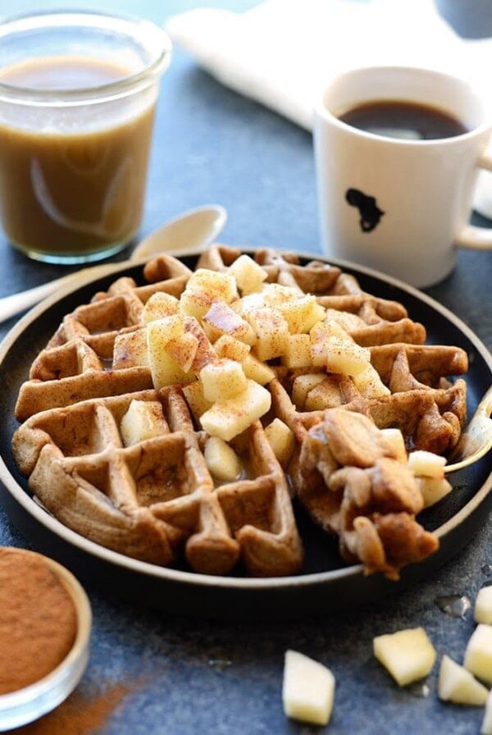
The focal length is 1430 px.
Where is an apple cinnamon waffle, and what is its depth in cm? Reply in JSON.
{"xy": [242, 417], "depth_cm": 54.4}
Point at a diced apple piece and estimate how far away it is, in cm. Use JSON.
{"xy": [307, 689], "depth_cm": 49.7}
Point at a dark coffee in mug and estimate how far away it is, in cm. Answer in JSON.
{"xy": [403, 120], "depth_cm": 70.3}
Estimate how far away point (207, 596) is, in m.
0.511
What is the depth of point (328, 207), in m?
0.707
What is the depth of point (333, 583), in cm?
51.3
